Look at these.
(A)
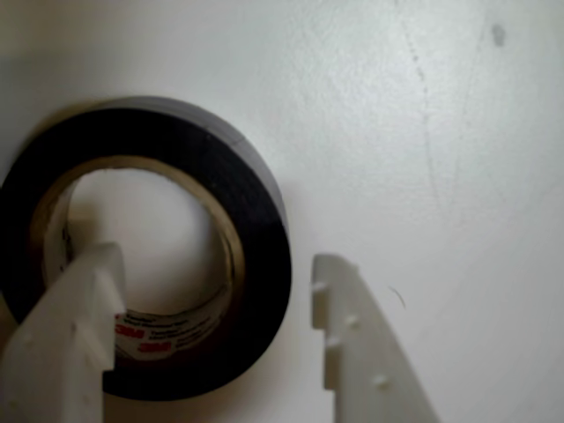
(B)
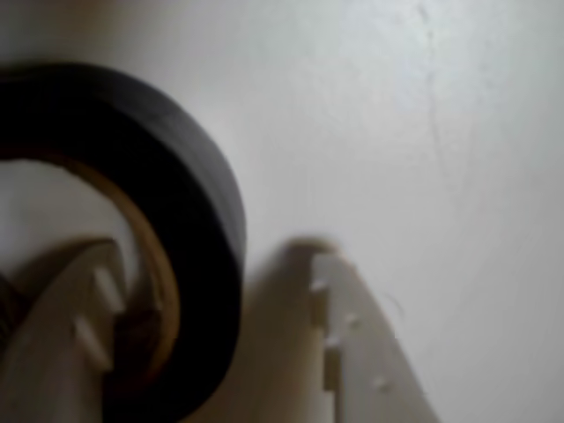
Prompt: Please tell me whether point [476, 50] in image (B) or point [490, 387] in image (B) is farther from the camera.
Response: Farther: point [490, 387] in image (B)

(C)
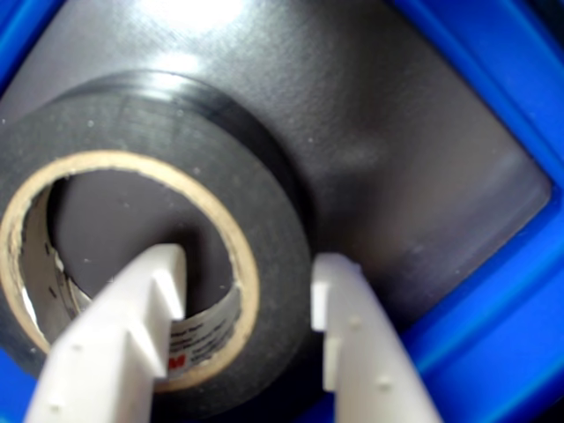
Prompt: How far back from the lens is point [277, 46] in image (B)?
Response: About 10.0 centimetres.

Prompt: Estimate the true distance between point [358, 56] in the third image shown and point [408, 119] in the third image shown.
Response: Around 4.2 centimetres.

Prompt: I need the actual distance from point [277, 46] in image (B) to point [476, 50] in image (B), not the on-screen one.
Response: Estimated: 9.6 centimetres.

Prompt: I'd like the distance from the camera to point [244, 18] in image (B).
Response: Estimated at 9.8 centimetres.

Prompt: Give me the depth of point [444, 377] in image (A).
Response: Its depth is about 14.7 centimetres.

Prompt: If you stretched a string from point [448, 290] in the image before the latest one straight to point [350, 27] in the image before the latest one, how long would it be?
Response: Approximately 14.9 centimetres.

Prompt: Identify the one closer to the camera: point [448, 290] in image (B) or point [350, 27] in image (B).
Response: point [350, 27] in image (B)

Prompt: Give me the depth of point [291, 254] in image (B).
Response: Roughly 11.9 centimetres.

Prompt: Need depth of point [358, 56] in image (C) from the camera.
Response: I'd say 11.0 centimetres.

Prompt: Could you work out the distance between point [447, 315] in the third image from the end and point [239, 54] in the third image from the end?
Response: Around 20.3 centimetres.

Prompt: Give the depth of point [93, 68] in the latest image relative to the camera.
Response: Somewhere near 11.5 centimetres.

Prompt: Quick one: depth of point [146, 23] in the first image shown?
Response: 11.1 centimetres or so.

